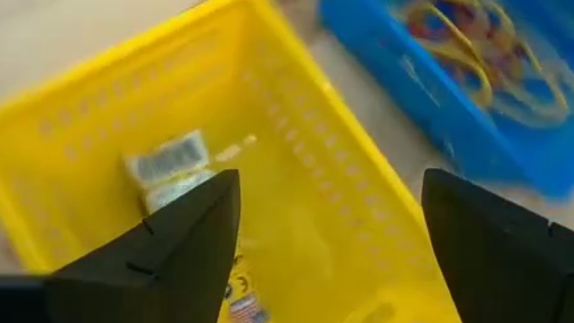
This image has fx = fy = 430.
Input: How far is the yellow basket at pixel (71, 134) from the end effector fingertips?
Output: 102mm
